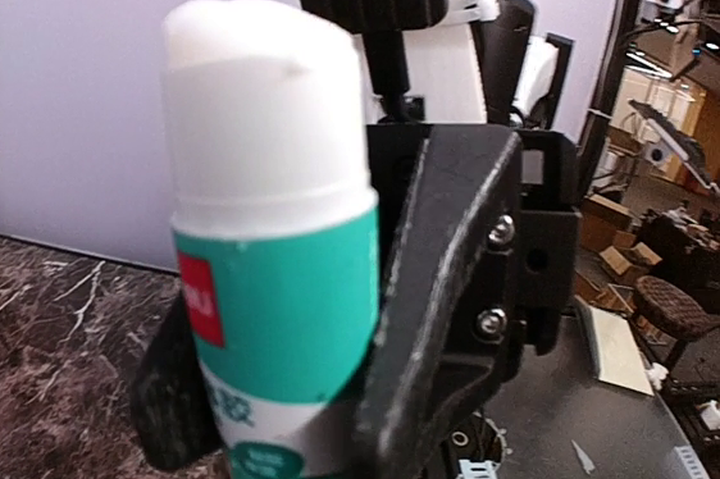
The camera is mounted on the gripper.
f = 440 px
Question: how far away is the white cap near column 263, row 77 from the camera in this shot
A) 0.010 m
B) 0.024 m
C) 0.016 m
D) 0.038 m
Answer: D) 0.038 m

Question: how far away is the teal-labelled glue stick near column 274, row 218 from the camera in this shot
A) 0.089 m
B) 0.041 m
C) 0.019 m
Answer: B) 0.041 m

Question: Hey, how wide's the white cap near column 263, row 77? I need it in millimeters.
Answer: 20 mm

